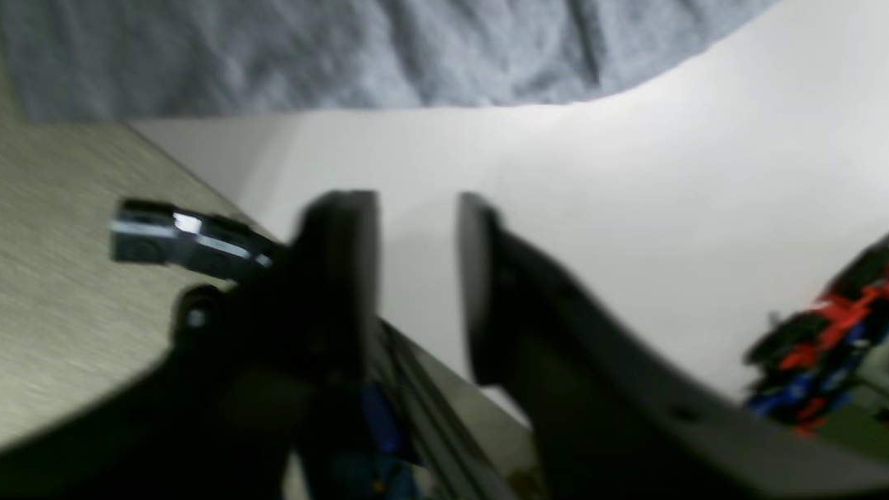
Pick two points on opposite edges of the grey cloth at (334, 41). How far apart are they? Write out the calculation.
Physical size ≈ 32.5 cm
Opposite edges: (3, 41), (712, 41)
Size in the image = 712 − 3 = 709 px
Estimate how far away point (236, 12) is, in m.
0.159
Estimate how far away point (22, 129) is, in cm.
71.0
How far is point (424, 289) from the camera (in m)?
0.261
